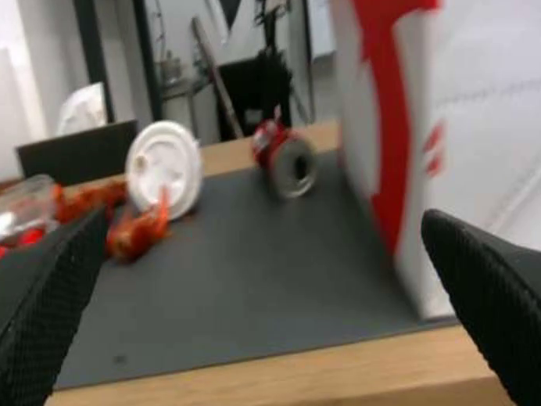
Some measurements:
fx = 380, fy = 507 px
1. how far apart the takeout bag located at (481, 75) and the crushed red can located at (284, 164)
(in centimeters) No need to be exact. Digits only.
27
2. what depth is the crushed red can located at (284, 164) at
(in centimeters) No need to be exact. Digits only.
45
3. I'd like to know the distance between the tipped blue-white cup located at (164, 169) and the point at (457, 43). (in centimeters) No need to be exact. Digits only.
33
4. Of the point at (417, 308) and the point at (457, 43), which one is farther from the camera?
point at (417, 308)
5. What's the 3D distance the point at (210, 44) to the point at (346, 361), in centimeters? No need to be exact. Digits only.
271
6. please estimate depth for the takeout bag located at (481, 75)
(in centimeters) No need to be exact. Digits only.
19
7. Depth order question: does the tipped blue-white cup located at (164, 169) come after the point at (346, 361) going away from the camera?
yes
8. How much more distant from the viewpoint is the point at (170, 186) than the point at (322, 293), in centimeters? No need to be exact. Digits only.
17
